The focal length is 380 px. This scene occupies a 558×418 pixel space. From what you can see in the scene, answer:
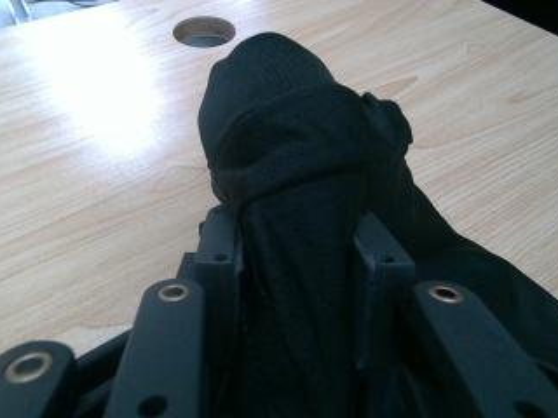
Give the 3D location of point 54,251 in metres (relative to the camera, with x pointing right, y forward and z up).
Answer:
(-0.104, 0.169, -0.020)

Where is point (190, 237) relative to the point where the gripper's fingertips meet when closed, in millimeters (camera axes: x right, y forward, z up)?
(-45, 66, -6)

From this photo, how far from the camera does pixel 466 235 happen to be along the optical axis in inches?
7.66

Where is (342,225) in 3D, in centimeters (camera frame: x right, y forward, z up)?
(1.5, 9.1, -0.4)

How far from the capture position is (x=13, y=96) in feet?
0.769

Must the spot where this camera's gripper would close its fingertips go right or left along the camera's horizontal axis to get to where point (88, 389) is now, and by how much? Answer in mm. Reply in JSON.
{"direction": "left", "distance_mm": 35}

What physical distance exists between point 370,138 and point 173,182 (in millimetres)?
131

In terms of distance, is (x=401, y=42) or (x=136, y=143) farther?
(x=401, y=42)

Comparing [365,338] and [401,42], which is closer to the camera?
[365,338]

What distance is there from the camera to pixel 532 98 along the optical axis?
0.272 metres

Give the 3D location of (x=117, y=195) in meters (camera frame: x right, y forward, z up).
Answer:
(-0.084, 0.192, 0.007)

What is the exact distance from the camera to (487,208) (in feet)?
0.681

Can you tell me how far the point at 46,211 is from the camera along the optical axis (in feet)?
0.599

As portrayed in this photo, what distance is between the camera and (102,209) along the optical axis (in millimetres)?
186

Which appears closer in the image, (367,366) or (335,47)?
(367,366)

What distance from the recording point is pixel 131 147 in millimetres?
215

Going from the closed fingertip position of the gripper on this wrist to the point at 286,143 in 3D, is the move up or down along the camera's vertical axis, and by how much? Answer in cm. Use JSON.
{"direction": "up", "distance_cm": 2.4}

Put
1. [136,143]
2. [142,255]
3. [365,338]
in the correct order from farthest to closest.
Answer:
[136,143]
[142,255]
[365,338]

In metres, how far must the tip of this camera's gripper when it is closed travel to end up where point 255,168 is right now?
0.028

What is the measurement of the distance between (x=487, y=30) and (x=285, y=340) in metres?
0.349

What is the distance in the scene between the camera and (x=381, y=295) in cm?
7.9

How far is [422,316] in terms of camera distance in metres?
0.068

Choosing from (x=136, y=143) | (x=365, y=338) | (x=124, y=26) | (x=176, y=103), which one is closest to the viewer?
(x=365, y=338)

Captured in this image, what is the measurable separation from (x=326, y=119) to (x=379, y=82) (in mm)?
197

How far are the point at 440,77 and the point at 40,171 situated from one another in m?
0.271

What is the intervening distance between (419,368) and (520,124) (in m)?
0.240

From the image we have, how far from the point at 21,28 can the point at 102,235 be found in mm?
224
